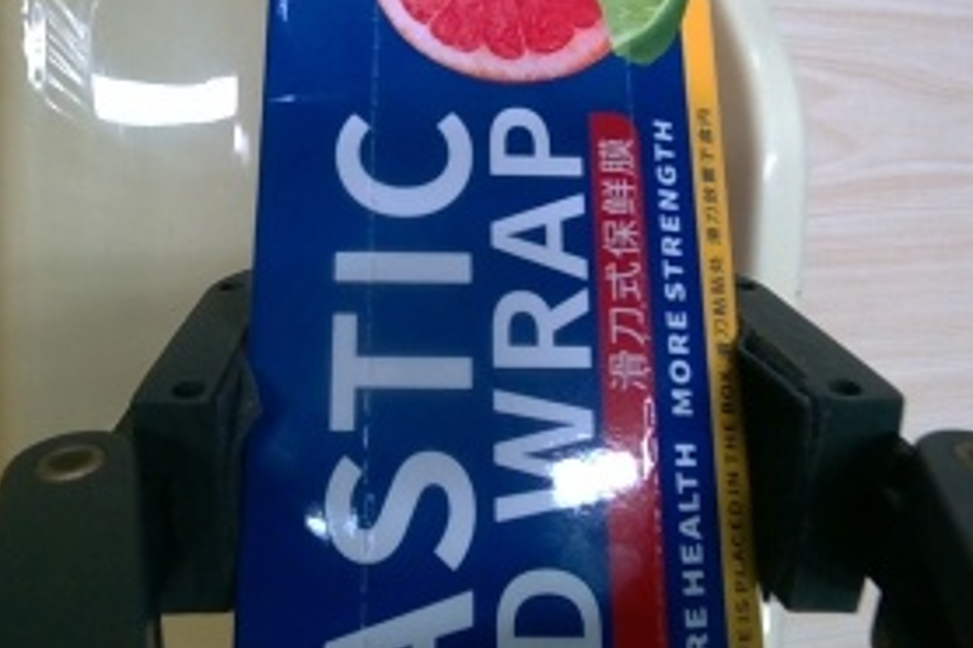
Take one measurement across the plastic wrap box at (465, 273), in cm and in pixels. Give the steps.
Real size ≈ 5.4 cm
Edge pixels: (253, 273), (733, 273)
Apparent size = 733 − 253 = 480 px
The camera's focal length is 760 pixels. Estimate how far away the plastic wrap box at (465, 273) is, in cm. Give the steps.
Depth = focal length × real size ÷ apparent size = 760 × 5.4 ÷ 480 = 8.6 cm
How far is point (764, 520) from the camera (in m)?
0.08
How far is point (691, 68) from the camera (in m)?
0.09
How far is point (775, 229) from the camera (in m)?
0.12
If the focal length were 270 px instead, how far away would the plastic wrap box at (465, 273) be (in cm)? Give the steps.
Depth = focal length × real size ÷ apparent size = 270 × 5.4 ÷ 480 = 3.0 cm
